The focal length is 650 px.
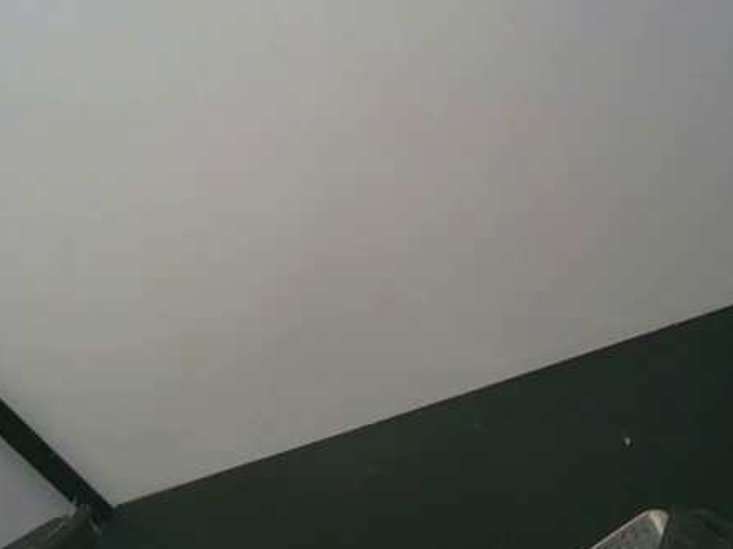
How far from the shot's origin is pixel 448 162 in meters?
0.688

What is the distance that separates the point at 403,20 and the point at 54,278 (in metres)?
0.549

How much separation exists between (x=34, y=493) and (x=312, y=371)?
51.5cm

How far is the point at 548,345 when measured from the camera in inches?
30.82

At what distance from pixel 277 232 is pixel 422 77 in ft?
0.787

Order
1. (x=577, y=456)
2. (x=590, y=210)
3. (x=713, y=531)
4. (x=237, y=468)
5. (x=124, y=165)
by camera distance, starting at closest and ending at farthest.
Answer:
(x=713, y=531), (x=577, y=456), (x=590, y=210), (x=124, y=165), (x=237, y=468)

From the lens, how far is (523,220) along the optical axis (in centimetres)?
70.7

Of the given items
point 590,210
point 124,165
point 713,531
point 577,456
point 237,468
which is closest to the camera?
point 713,531

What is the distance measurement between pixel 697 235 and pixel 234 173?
0.500 metres

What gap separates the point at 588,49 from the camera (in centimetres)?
61.3

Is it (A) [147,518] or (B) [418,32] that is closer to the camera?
(B) [418,32]

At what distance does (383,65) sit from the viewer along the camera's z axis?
0.648m

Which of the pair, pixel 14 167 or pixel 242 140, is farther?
pixel 14 167

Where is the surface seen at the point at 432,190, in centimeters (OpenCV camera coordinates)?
(7.0, -8.9, 70.6)

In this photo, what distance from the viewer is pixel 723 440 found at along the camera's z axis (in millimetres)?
558

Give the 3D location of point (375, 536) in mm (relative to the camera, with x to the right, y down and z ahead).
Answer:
(10, 280, 676)

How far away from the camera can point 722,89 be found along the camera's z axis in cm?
61.4

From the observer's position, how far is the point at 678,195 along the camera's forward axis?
669 millimetres

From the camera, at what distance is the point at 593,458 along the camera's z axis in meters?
0.615

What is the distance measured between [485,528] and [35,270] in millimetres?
642

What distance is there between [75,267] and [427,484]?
515 mm

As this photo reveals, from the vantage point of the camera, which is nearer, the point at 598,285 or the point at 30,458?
the point at 598,285

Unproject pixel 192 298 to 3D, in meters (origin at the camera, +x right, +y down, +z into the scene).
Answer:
(-0.221, 0.031, 0.827)
